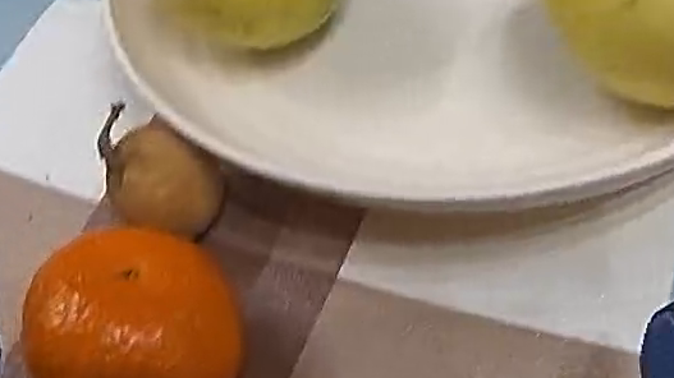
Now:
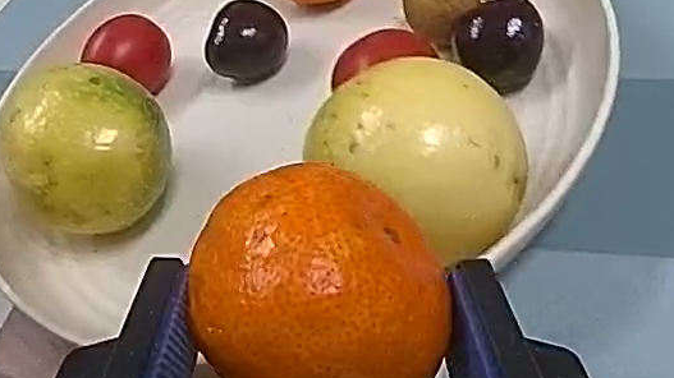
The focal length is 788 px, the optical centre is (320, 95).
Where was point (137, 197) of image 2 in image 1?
[322, 4]
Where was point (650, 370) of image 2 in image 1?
out of view
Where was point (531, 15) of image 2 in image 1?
out of view
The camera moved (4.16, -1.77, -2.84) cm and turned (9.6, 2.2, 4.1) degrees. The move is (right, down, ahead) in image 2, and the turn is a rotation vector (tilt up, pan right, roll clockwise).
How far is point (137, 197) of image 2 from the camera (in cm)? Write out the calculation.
Same point in image 1: (322, 4)
Lens distortion: small
Without the rotation = (322, 4) rotated by (-9.6, -2.2, -4.1) degrees = (290, 138)
Parallax in x = 290 − 137 = 153 px
Pixels from centre = 290 − 320 = -30 px
Depth = (focal length × move right − pixels from centre × move ahead) / parallax = (788 × 4.16 − (-30) × (-2.84)) / 153 = (3278.08 − 85.2) / 153 = 3192.88 / 153 = 20.9 cm
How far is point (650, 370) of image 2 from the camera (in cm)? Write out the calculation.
Same point in image 1: out of view, so can't triangulate
Depth ≈ 15.3 cm
